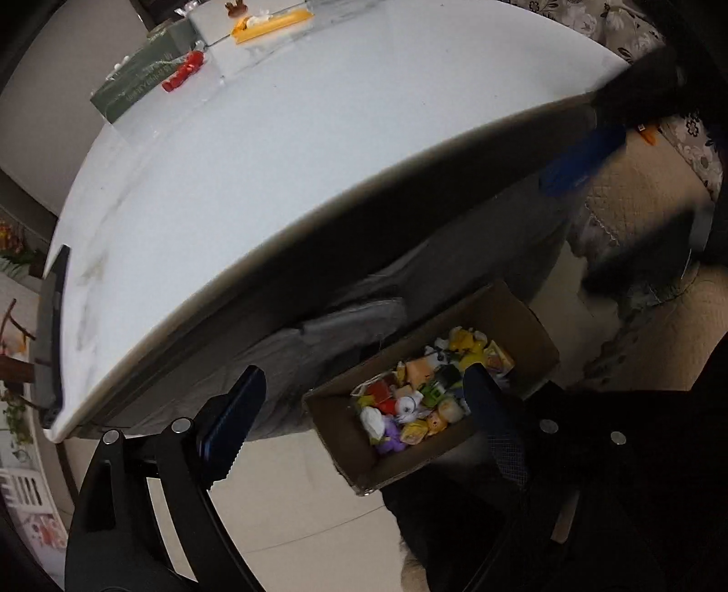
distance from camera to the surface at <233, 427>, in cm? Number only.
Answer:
8.5
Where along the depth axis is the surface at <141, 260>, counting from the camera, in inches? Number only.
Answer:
4.3
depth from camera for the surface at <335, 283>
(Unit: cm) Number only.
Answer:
15.5
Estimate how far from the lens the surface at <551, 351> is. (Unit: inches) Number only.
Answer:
14.2
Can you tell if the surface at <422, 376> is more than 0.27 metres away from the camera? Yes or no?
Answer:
Yes.
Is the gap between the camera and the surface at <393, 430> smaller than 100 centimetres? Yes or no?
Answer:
Yes.
